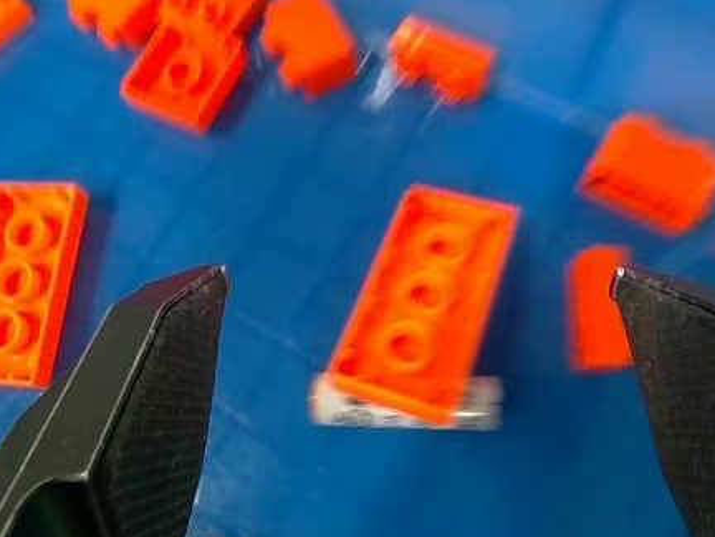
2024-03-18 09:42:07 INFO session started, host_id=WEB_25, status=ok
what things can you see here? orange toy bricks, two dark gripper fingers, a blue surface, a small whitish object
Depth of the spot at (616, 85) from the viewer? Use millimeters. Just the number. 193
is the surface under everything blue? yes, it's blue
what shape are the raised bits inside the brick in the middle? they're round, like little hollow rings.
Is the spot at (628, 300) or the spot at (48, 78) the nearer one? spot at (628, 300)
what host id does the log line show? the host id is WEB_25.
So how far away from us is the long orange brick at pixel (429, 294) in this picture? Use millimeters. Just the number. 172
